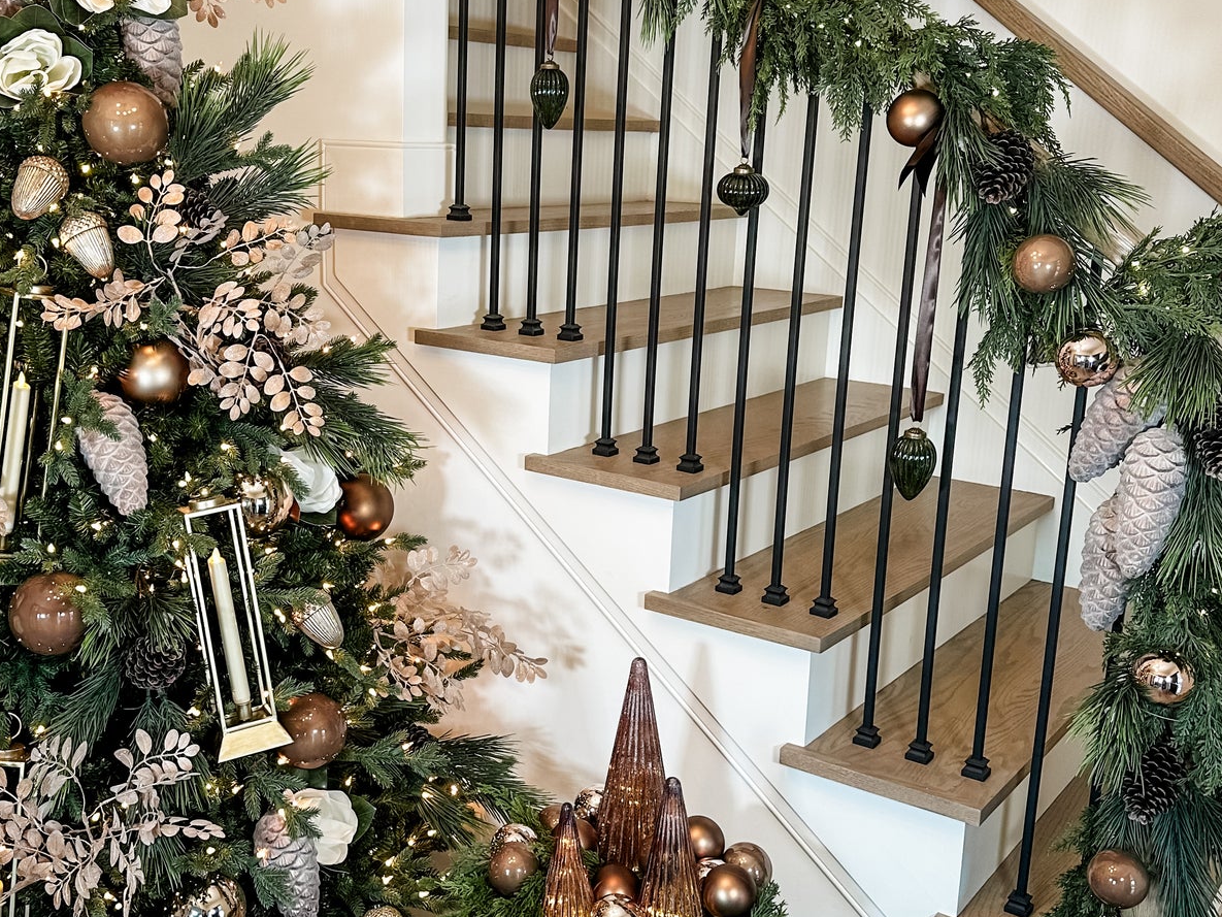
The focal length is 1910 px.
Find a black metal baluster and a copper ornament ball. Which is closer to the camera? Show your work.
Black metal baluster: pixel (888, 487), depth: about 280.1 cm
Copper ornament ball: pixel (47, 614), depth: about 232.8 cm
Comparison: 232.8 < 280.1
Closer: copper ornament ball
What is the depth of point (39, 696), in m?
2.420
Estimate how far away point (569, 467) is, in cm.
301.6
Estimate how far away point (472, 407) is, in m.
3.149
